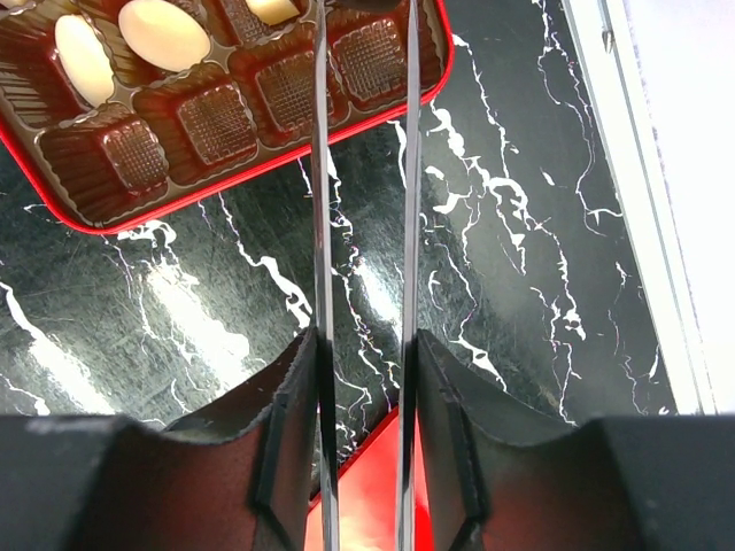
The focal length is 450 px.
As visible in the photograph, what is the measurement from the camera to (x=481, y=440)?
6.1 centimetres

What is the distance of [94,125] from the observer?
0.693 ft

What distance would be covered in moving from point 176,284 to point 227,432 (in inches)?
8.52

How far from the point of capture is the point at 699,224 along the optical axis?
0.29 m

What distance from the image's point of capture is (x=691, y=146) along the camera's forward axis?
0.27 metres

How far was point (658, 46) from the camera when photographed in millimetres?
248

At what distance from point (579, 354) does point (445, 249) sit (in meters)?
0.13

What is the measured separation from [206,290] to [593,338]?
258mm

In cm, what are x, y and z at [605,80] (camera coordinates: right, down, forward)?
(13.2, -11.3, 25.2)

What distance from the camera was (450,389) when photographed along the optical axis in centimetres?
9.2

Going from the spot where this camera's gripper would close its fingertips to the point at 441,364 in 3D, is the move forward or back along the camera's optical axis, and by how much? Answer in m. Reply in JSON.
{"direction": "back", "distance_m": 0.041}

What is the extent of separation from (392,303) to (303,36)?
0.16 metres

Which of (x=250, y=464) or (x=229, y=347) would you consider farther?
(x=229, y=347)

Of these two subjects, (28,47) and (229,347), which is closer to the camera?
(28,47)

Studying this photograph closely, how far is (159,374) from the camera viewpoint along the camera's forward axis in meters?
0.28

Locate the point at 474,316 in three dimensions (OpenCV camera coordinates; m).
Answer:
(0.067, 0.023, 0.294)

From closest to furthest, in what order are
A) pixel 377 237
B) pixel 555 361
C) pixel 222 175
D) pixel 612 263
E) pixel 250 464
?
pixel 250 464
pixel 222 175
pixel 377 237
pixel 612 263
pixel 555 361

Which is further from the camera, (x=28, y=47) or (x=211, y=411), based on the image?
(x=28, y=47)

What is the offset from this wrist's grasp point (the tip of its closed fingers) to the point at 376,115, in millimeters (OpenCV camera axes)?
(3, -90, 42)

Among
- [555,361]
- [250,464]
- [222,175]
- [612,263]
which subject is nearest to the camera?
[250,464]

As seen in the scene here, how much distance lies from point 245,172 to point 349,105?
5.4cm

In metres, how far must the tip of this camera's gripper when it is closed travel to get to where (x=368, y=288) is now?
0.13

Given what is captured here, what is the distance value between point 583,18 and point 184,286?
269 mm

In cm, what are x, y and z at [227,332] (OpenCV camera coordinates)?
(-8.9, 3.2, 27.7)

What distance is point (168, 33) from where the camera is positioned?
0.20 metres

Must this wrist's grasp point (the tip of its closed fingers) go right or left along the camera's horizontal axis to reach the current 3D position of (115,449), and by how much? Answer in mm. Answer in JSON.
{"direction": "left", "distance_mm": 19}

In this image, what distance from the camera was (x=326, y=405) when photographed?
0.426 feet
